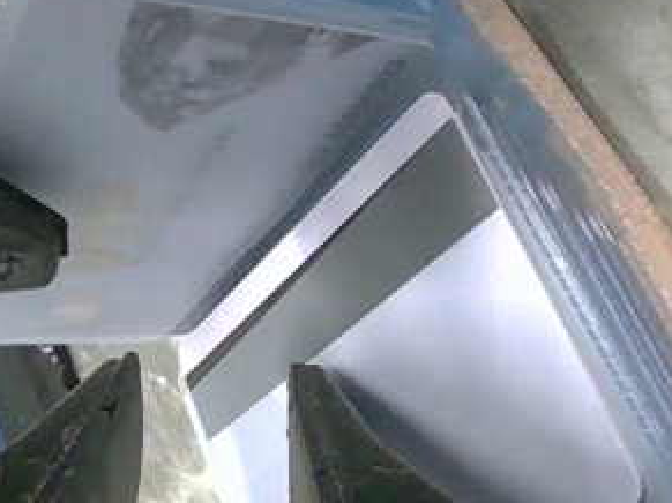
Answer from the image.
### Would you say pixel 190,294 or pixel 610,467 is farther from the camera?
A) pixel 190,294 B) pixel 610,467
A) pixel 190,294

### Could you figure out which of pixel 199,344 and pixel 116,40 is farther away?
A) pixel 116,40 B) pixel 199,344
B) pixel 199,344

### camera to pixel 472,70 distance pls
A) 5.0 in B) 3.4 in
A) 5.0 in

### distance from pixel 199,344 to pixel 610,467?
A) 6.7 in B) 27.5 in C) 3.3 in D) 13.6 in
C) 3.3 in

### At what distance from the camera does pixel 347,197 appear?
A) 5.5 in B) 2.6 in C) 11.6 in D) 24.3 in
A) 5.5 in

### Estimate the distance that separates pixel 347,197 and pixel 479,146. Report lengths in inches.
1.0 in.

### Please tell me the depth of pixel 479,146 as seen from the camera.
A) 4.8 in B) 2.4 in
A) 4.8 in

